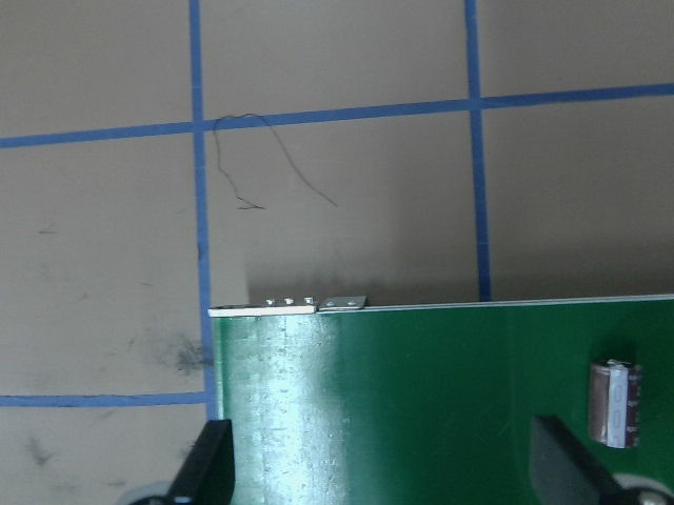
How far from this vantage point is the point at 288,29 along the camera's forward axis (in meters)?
0.428

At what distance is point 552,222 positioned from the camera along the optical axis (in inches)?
15.92

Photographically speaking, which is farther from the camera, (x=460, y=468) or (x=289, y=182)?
(x=289, y=182)

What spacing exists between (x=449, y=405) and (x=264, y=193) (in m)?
0.232

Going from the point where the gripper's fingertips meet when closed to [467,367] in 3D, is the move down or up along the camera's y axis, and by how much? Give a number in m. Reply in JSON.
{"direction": "down", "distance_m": 0.024}

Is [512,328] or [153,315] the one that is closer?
[512,328]

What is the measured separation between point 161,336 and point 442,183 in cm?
28.3

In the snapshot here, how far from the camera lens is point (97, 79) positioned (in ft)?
1.466

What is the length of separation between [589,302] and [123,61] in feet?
1.439

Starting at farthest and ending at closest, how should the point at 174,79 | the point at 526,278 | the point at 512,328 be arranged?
the point at 174,79, the point at 526,278, the point at 512,328

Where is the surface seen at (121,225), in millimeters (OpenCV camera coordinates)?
(-200, -24, 443)

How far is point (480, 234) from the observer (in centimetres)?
41.0

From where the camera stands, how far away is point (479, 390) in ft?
1.128

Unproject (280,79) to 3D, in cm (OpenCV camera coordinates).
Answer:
(-5.4, -15.2, 42.9)

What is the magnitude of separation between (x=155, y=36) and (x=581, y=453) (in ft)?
1.524

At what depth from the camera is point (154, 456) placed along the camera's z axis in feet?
1.441

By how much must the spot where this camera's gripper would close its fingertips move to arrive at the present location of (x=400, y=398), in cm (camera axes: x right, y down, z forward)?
(3.1, 4.7, 18.9)

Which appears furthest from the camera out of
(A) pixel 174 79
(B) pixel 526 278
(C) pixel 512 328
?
(A) pixel 174 79

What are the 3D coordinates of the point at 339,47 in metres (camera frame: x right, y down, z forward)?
(-0.002, -0.177, 0.423)

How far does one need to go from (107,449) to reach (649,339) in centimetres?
45.5

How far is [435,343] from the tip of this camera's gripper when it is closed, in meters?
0.195

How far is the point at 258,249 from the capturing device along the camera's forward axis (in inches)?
16.91

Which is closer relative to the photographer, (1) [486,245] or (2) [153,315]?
(1) [486,245]

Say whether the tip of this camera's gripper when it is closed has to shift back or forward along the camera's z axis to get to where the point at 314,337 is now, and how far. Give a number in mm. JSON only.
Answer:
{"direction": "forward", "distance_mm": 195}

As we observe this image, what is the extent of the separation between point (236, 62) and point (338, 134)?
0.371 feet

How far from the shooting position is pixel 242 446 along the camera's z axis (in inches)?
14.19

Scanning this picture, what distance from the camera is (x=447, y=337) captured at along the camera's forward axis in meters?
0.346
